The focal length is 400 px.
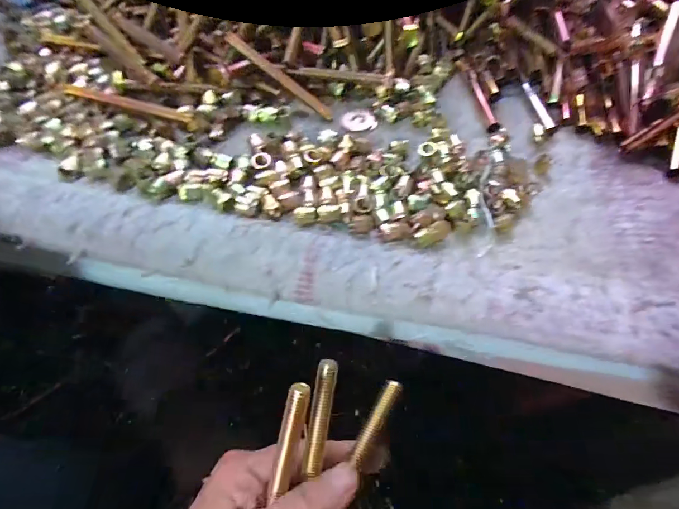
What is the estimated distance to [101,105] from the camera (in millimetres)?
295

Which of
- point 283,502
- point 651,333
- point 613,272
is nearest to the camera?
point 283,502

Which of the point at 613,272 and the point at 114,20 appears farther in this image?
the point at 114,20

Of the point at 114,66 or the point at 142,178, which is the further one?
the point at 114,66

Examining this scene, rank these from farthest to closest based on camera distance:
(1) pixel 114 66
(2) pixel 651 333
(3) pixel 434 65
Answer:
(3) pixel 434 65, (1) pixel 114 66, (2) pixel 651 333

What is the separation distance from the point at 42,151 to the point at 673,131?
1.483 feet

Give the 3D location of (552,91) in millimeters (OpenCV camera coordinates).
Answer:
(177, -136, 336)

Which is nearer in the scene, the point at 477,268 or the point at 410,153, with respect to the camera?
the point at 477,268

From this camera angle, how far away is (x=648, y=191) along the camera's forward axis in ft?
0.96

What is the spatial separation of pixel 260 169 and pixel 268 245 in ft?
0.19

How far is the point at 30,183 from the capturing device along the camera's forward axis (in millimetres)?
256

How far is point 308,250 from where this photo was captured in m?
0.25

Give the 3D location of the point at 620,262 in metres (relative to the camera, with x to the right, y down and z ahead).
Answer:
(0.183, 0.005, 0.262)

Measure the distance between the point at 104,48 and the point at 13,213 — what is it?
0.15 metres

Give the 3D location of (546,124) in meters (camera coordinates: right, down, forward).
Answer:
(0.166, -0.104, 0.322)

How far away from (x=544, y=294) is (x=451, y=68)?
0.22 m

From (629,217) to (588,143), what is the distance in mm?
76

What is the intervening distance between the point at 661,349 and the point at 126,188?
13.21 inches

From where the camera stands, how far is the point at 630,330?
23.0 cm

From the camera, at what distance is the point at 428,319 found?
0.23 meters

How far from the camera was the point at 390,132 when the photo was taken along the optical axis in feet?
1.03

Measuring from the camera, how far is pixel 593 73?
32.5 cm

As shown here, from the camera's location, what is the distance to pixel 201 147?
28.4 centimetres
